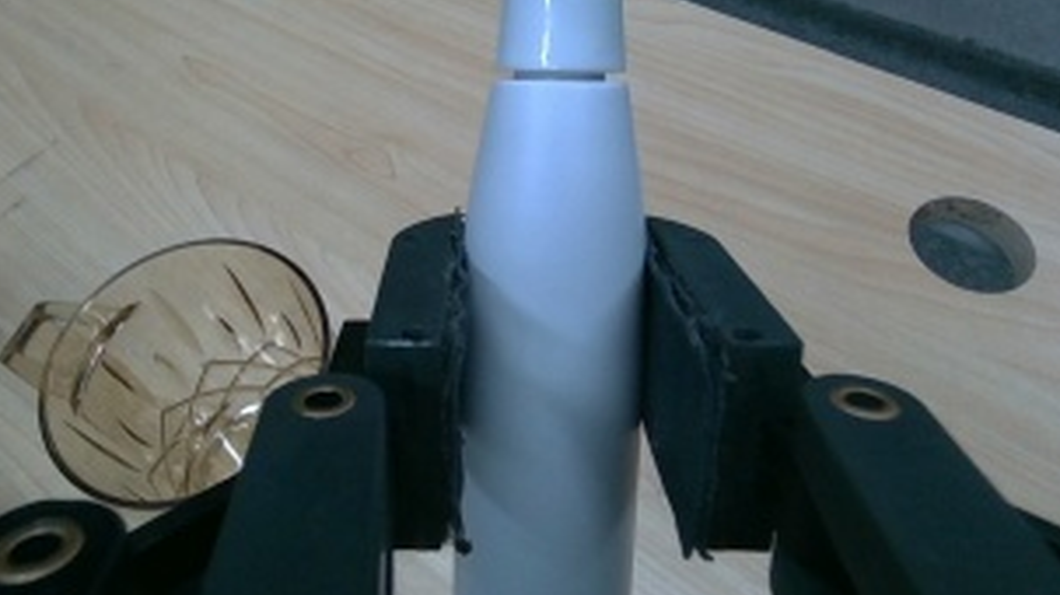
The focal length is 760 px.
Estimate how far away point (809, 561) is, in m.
0.069
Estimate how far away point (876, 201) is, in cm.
33.7
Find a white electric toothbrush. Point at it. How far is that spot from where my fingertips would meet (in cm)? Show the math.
Where the fingertips would meet: at (541, 274), depth ≈ 11.2 cm
White electric toothbrush: at (557, 229), depth ≈ 8.6 cm
Ahead = object depth − fingertip depth = 8.6 − 11.2 = -2.6 cm
Right of the fingertips ≈ 0.0 cm
Down from the fingertips ≈ -0.7 cm
Distance = √(ahead² + right² + down²) = √((-2.6)² + 0.0² + (-0.7)²) = 2.7 cm
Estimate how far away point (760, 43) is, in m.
0.400
